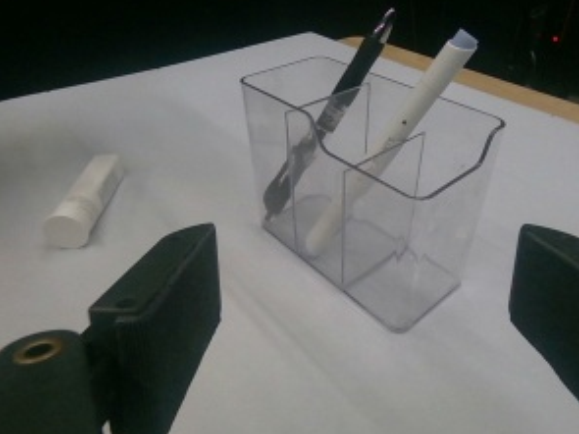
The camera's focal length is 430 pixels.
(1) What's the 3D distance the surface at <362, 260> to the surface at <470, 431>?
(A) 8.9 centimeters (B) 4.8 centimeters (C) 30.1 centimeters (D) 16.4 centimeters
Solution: (A) 8.9 centimeters
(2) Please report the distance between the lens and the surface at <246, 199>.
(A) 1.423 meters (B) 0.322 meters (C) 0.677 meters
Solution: (B) 0.322 meters
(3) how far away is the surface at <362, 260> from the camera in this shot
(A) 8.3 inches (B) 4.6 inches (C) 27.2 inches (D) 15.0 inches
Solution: (A) 8.3 inches
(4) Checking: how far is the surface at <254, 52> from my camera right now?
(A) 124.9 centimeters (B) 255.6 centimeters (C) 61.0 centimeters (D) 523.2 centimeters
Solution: (C) 61.0 centimeters
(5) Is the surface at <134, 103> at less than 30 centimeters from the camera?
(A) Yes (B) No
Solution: (B) No
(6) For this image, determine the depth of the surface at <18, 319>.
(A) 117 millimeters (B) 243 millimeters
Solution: (B) 243 millimeters
